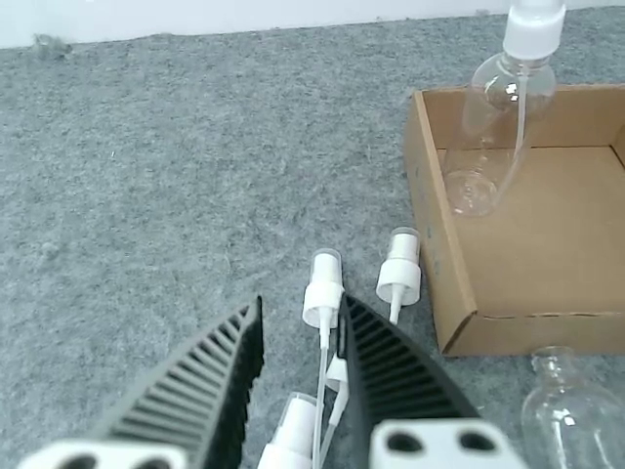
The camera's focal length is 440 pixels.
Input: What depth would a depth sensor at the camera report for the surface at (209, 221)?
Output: 335 millimeters.
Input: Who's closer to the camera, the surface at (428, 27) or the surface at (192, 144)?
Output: The surface at (192, 144).
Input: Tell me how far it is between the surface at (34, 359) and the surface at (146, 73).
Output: 299 millimeters.
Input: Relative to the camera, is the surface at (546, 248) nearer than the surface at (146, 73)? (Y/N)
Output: Y.
